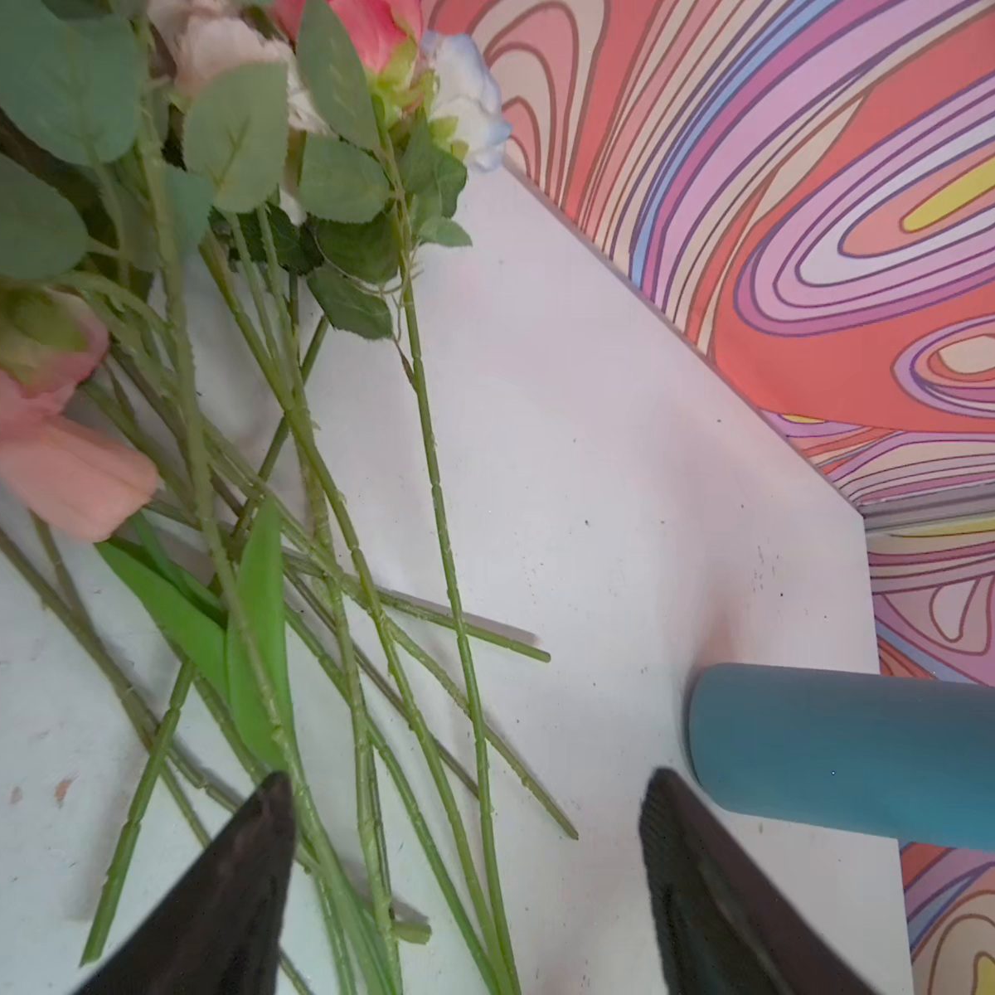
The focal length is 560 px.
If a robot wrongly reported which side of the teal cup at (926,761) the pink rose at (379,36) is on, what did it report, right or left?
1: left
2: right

2

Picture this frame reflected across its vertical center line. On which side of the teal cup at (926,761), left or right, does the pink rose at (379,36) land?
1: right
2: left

1

